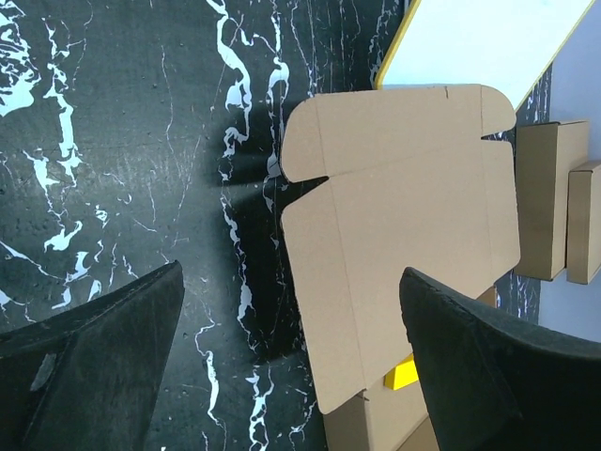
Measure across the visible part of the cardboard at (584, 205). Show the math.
True size ≈ 20.9 cm
Endpoints: (584, 163), (584, 283)
Size in pixels = 283 - 163 = 120 px
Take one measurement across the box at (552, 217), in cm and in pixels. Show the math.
True size ≈ 25.6 cm
Endpoints: (552, 123), (552, 278)
Size in pixels = 278 - 123 = 155 px
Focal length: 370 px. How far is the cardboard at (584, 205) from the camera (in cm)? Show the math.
Distance = focal length * true size / size in pixels = 370 * 20.9 / 120 = 64.4 cm
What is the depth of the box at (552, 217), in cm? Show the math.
Distance = focal length * true size / size in pixels = 370 * 25.6 / 155 = 61.1 cm
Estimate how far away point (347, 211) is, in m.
0.288
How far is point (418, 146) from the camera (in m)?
0.344
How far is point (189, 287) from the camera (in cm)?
26.2
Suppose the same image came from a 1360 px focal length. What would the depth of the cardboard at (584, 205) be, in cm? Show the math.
Distance = focal length * true size / size in pixels = 1360 * 20.9 / 120 = 236.9 cm
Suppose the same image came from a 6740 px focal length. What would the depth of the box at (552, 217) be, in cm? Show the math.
Distance = focal length * true size / size in pixels = 6740 * 25.6 / 155 = 1113.2 cm
